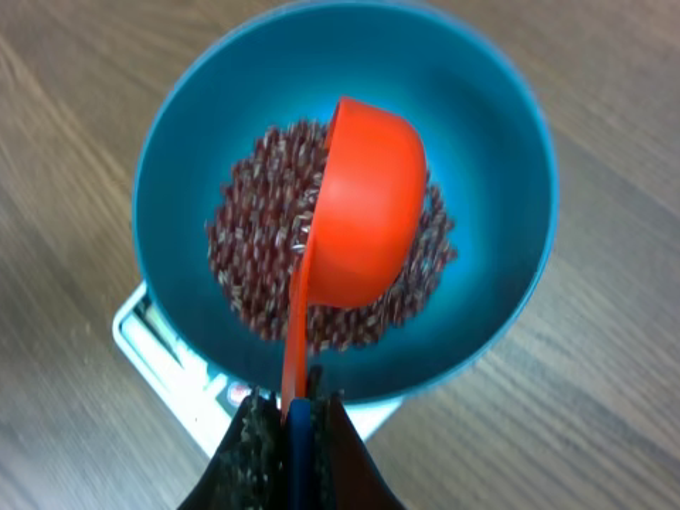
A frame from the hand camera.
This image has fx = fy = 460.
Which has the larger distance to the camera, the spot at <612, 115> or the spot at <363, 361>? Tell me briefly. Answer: My answer is the spot at <612, 115>.
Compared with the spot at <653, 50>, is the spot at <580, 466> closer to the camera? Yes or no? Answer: yes
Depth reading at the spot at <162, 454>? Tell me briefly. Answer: 26.8 cm, roughly.
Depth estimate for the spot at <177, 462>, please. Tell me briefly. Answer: 26.6 cm from the camera.
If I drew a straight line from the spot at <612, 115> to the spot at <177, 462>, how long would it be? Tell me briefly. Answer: 32.8 cm or so.
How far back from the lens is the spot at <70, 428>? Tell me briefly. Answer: Roughly 27.6 cm from the viewpoint.
